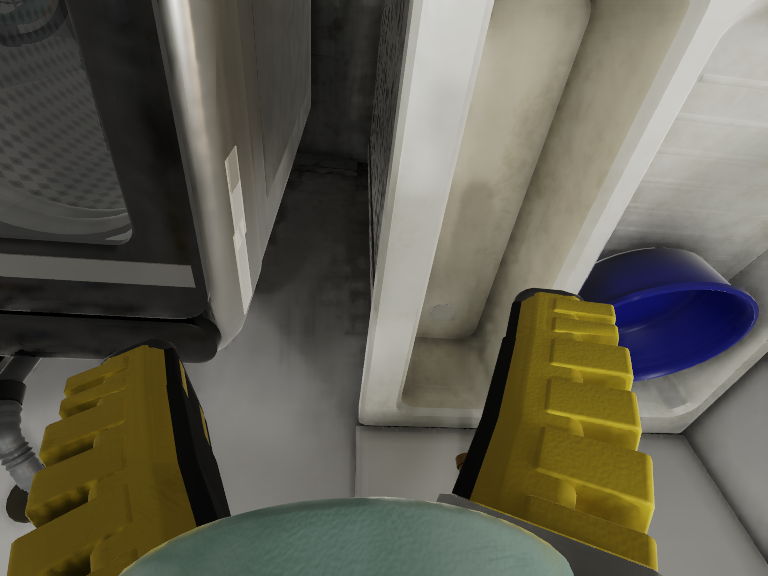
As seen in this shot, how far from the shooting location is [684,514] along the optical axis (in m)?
0.492

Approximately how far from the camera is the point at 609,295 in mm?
426

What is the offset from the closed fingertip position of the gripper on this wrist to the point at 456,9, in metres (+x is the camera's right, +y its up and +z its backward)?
(0.053, 0.191, -0.130)

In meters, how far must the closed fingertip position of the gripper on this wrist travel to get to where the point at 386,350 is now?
0.329

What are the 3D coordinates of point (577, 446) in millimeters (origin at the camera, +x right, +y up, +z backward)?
(30, -25, -64)

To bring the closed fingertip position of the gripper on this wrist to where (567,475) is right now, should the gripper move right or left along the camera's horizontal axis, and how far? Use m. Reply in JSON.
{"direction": "right", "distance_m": 0.036}

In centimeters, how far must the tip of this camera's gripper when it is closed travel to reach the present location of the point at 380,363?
34.5

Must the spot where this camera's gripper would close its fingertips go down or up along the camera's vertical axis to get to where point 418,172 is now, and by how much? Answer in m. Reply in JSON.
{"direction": "up", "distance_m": 0.111}

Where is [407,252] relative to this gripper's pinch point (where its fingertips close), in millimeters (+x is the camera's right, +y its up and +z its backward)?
(30, 54, -244)

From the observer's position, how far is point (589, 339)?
91 millimetres

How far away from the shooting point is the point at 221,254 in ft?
1.237

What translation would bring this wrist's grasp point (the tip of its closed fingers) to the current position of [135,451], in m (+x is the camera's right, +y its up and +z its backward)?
(-0.036, -0.007, 0.041)

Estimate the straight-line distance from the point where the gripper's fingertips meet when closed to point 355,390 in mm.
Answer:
485

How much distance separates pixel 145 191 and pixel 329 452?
36.0 cm

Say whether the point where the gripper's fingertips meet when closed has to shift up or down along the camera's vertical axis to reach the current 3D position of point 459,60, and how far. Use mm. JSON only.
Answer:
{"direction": "up", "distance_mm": 170}

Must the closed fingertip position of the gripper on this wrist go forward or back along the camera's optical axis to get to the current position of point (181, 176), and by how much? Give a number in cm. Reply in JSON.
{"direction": "forward", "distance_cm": 19.1}

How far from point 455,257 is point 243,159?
10.72 inches

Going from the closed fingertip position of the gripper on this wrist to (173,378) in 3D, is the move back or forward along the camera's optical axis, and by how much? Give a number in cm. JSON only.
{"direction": "back", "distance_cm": 1.8}

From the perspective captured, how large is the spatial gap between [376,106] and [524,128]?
60.1 cm

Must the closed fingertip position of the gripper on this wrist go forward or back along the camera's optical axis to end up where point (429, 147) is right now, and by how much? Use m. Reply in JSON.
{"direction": "forward", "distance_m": 0.184}
